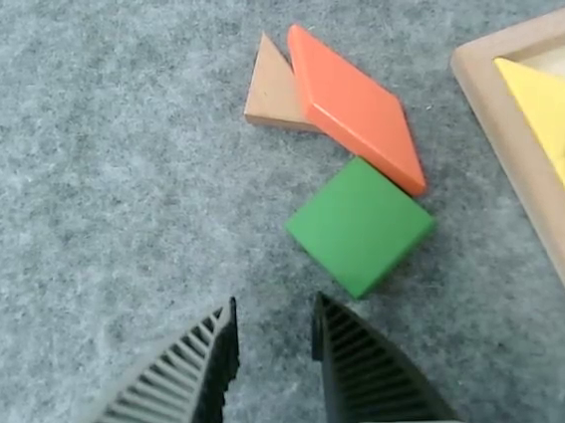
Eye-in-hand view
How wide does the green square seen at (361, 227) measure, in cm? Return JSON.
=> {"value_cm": 3.2}
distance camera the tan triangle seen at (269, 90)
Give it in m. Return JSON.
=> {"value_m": 0.157}
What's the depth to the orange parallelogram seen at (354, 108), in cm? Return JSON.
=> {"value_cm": 14.7}
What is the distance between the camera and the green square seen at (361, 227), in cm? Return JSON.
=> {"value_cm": 13.6}
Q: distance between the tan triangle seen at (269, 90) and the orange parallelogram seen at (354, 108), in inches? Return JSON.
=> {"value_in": 1.2}
